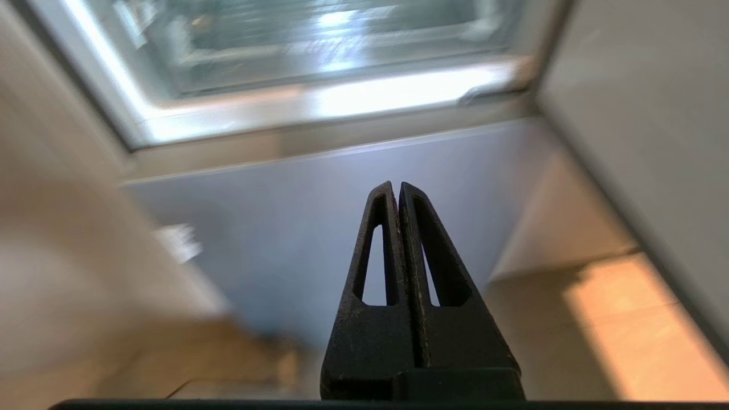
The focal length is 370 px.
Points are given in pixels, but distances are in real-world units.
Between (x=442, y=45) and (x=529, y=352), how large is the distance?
982 millimetres

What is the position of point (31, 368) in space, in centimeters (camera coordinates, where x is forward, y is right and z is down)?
(110.5, -101.1, 49.9)

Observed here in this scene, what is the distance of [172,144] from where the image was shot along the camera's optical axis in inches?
20.13

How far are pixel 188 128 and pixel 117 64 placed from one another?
0.362 feet

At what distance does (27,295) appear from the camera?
78.6 cm

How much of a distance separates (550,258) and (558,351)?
0.972 feet

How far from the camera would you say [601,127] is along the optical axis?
1.250 ft

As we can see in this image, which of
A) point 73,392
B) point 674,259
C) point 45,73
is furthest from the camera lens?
point 73,392

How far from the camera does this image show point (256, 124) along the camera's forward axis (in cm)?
52.1

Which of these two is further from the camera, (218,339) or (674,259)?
(218,339)

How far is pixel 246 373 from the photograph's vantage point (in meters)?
1.082

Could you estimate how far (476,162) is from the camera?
571 millimetres

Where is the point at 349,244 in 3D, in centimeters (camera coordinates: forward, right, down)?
(69.1, -3.1, 7.5)

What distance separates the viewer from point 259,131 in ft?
1.723

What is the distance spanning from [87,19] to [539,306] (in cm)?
130.9

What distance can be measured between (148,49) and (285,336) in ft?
2.662

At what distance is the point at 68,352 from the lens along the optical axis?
1.049 meters

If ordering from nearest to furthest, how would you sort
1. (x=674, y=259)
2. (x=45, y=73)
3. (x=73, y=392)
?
(x=674, y=259) < (x=45, y=73) < (x=73, y=392)

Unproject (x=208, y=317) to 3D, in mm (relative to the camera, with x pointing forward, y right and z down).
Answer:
(1005, -432, 311)

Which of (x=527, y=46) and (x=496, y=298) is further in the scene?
(x=496, y=298)

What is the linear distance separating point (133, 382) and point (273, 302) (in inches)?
23.86

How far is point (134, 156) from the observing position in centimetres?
50.6
